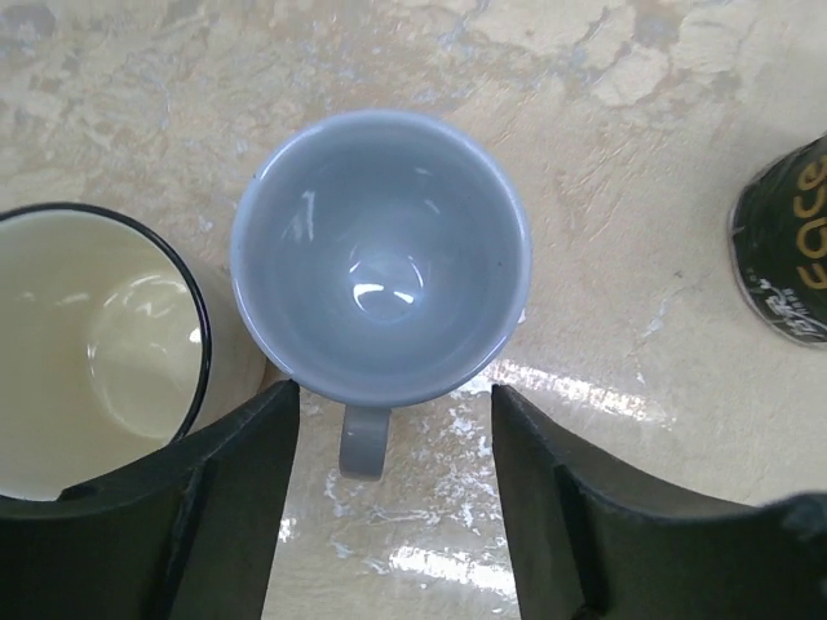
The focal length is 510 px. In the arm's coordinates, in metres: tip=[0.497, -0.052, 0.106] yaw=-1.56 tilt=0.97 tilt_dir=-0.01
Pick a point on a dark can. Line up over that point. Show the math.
Dark can: pixel (779, 213)
Going straight down, the gripper lands at: (393, 397)
Error right in the picture ≈ 0.165 m
Error up in the picture ≈ 0.075 m
Picture right, in the arm's axes = (cos(yaw), sin(yaw)) = (cos(-1.56), sin(-1.56)) = (0.011, -1.000)
Picture up, in the arm's axes = (-sin(yaw), cos(yaw)) = (1.000, 0.011)
Move = error right * picture right + error up * picture up = 0.165 * (0.011, -1.000) + 0.075 * (1.000, 0.011) = (0.077, -0.164) m
Target = tip + move = (0.497, -0.052) + (0.077, -0.164) = (0.574, -0.216) m
Distance to move = sqrt(0.077^2 + (-0.164)^2) = 0.181 m
Lined up to begin with (within 0.02 m)? 0.181 >= 0.02, so no
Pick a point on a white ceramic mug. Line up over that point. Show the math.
White ceramic mug: pixel (127, 349)
Going straight down, the gripper lands at: (393, 397)
Error right in the picture ≈ -0.124 m
Error up in the picture ≈ 0.018 m
Picture right, in the arm's axes = (cos(yaw), sin(yaw)) = (cos(-1.56), sin(-1.56)) = (0.011, -1.000)
Picture up, in the arm's axes = (-sin(yaw), cos(yaw)) = (1.000, 0.011)
Move = error right * picture right + error up * picture up = -0.124 * (0.011, -1.000) + 0.018 * (1.000, 0.011) = (0.017, 0.124) m
Target = tip + move = (0.497, -0.052) + (0.017, 0.124) = (0.514, 0.072) m
Distance to move = sqrt(0.017^2 + 0.124^2) = 0.125 m
Lined up to begin with (within 0.02 m)? 0.125 >= 0.02, so no
